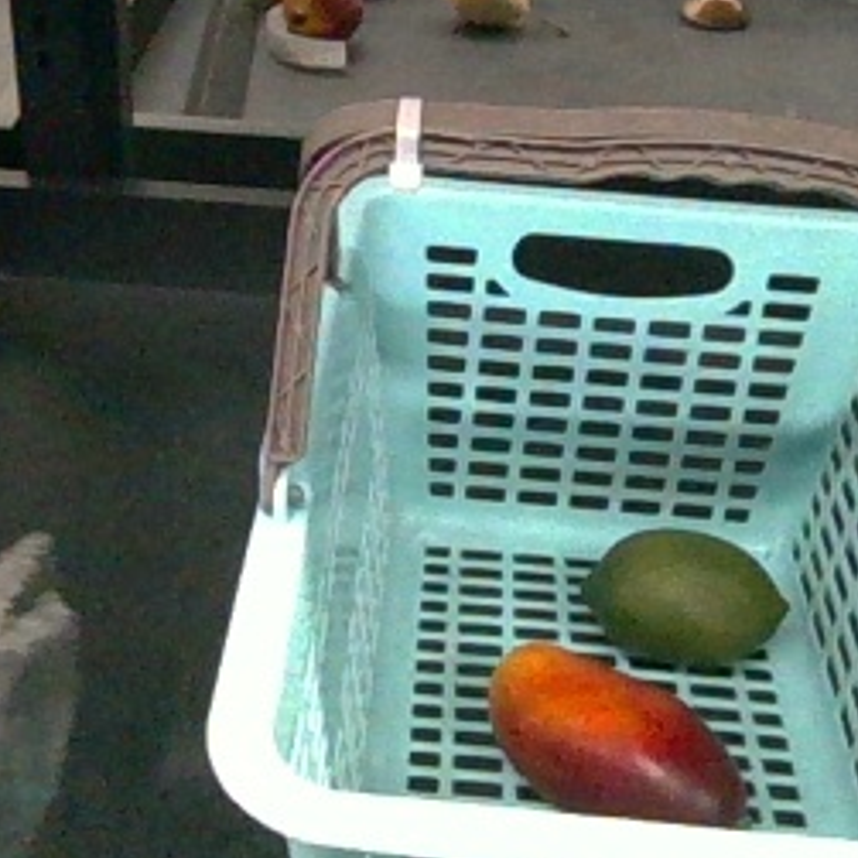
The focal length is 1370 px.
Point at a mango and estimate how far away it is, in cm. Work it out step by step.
Pixel: (613, 733)
Endpoints: (490, 703), (746, 788)
Size in the image = √((746 - 490)² + (788 - 703)²) = 270 px
Actual size ≈ 10.6 cm
Depth = focal length · actual size / size in the image = 1370 · 10.6 / 270 = 53.8 cm
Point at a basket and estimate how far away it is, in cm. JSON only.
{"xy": [671, 596], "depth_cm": 59.6}
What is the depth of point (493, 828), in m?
0.35
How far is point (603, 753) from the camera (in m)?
0.52
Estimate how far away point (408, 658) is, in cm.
64.5
